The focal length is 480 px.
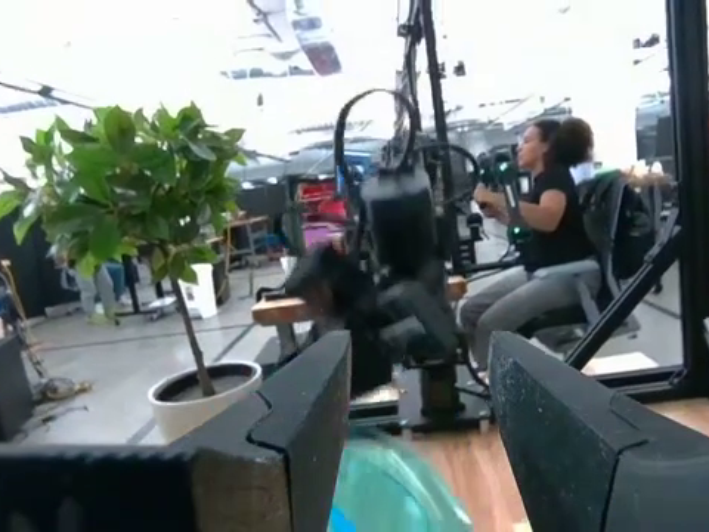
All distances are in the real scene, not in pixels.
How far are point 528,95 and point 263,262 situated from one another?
3.273 metres

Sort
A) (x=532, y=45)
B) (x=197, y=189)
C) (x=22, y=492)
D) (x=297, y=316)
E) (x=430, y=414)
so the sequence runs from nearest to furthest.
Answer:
(x=22, y=492)
(x=197, y=189)
(x=430, y=414)
(x=297, y=316)
(x=532, y=45)

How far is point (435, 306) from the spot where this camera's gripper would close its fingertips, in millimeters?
227

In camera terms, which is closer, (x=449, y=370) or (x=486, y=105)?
(x=449, y=370)

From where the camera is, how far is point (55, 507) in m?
0.036

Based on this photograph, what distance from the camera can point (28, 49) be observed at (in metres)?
4.411

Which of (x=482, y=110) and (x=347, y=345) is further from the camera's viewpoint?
(x=482, y=110)

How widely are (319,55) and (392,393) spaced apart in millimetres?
4727

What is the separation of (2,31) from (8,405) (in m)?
3.248

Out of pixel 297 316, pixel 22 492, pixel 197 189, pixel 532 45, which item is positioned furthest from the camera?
pixel 532 45

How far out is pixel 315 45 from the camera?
4.852 m

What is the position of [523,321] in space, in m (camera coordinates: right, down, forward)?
(0.698, 0.228, 1.928)

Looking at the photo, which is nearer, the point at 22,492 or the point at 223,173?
the point at 22,492

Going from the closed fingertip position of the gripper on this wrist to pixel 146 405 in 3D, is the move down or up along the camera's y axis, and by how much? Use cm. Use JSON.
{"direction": "down", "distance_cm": 89.2}

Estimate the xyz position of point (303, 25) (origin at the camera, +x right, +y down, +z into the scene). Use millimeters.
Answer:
(-502, -2398, 4812)

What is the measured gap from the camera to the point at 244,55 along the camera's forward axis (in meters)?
4.850

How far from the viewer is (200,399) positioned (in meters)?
0.546

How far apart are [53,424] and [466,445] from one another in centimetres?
330.2

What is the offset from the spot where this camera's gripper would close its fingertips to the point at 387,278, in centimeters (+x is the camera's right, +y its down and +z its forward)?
(1.3, -0.9, 30.7)

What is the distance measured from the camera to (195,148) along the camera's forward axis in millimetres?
497

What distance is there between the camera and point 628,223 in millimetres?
2152

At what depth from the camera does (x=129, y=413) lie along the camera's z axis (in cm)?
308.1

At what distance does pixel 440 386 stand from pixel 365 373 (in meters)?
0.345

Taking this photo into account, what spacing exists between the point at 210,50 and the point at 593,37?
3.820m

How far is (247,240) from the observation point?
205.57 inches

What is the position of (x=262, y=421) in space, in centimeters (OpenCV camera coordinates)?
(-1.2, 2.1, 6.5)

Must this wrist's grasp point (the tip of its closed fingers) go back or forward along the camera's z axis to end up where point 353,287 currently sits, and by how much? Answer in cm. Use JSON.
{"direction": "forward", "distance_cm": 27.0}
